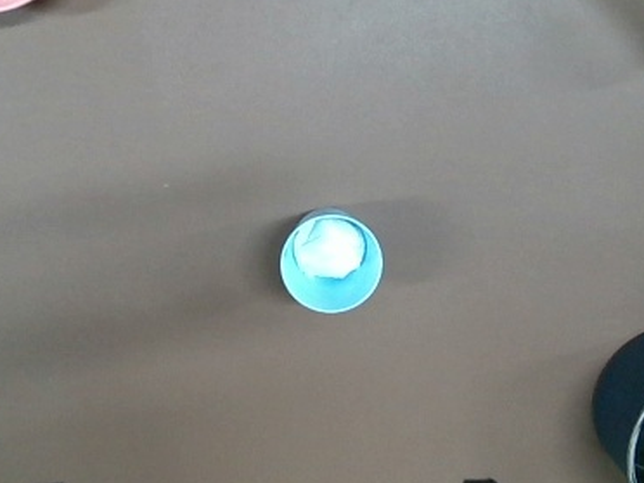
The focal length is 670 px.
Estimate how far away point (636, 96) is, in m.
0.556
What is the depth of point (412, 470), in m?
0.641
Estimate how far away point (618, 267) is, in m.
0.593
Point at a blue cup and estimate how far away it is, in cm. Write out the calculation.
Position in the image: (326, 291)
Edges: (289, 235), (373, 291)
Size in the image = sqrt((373 - 289)^2 + (291 - 235)^2) = 101 px
Actual size ≈ 8.3 cm
Depth = focal length * actual size / size in the image = 670 * 8.3 / 101 = 55.1 cm
